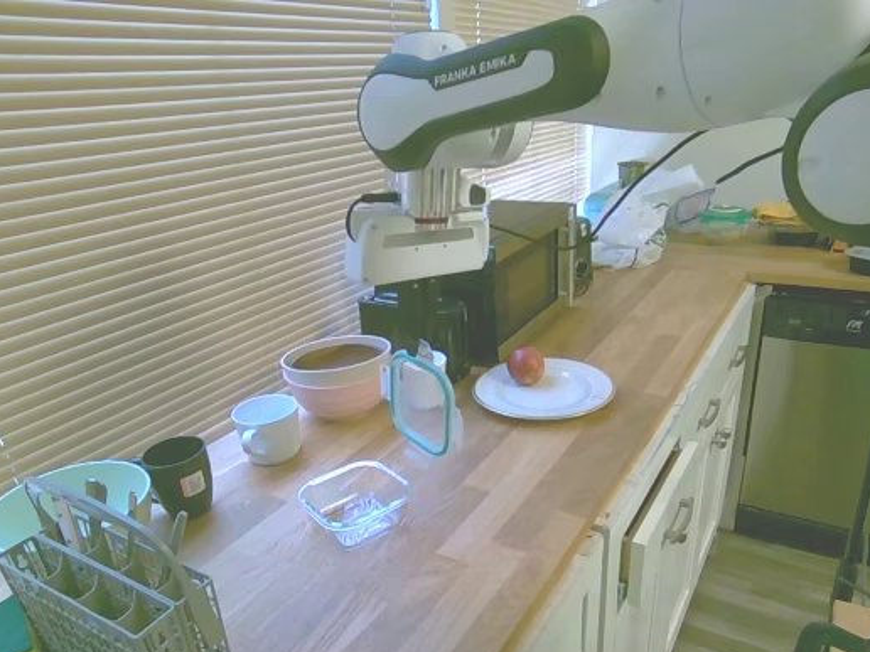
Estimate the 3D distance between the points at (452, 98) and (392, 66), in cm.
7.6
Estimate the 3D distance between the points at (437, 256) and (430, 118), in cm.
23.4
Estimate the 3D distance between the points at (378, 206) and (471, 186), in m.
0.115
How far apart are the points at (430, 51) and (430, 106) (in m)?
0.154
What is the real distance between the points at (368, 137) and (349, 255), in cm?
14.8
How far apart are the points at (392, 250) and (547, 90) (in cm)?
28.9
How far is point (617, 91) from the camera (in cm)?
48.1
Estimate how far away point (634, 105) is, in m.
0.487
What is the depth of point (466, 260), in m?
0.822
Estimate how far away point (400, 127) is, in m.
0.581
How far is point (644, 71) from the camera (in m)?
0.468
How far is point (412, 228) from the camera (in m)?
0.749
